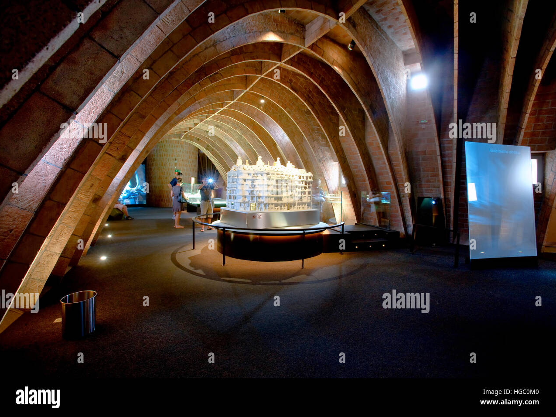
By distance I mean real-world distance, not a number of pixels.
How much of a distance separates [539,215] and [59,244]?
510 inches

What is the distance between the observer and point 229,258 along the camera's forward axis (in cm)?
794

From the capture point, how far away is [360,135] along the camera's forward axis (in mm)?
11735

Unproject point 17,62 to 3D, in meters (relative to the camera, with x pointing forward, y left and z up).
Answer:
(1.90, 1.77, 0.99)

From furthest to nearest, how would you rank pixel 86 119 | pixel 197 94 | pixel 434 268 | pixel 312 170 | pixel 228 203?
pixel 312 170
pixel 197 94
pixel 228 203
pixel 434 268
pixel 86 119

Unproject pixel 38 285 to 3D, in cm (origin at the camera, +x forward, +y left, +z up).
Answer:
(486, 415, -133)

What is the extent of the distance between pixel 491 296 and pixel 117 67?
7737mm

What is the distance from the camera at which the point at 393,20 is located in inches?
341

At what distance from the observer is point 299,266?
7322mm

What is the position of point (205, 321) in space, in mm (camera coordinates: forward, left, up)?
(4251, 1105, -1708)

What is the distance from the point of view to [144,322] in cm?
421

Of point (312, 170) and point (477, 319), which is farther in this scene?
point (312, 170)

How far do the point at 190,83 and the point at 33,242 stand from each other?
6.58m

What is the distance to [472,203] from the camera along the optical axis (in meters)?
6.99

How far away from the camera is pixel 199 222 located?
805cm

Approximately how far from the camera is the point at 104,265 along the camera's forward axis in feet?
23.4

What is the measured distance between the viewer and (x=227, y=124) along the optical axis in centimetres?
1980

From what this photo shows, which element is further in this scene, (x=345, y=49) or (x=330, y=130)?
(x=330, y=130)

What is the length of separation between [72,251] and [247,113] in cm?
1253

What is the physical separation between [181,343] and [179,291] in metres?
1.98

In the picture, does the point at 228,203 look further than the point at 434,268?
Yes

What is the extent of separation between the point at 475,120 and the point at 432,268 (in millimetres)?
6032

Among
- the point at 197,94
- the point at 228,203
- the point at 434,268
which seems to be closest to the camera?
the point at 434,268
